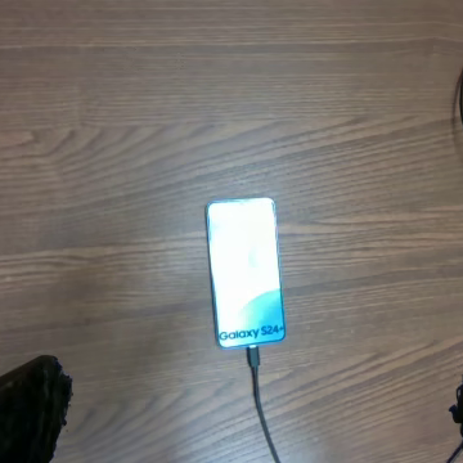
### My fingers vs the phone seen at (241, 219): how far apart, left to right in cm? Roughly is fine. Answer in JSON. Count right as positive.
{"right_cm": -3}

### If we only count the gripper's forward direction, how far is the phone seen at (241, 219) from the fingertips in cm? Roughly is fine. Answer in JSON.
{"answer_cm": 34}

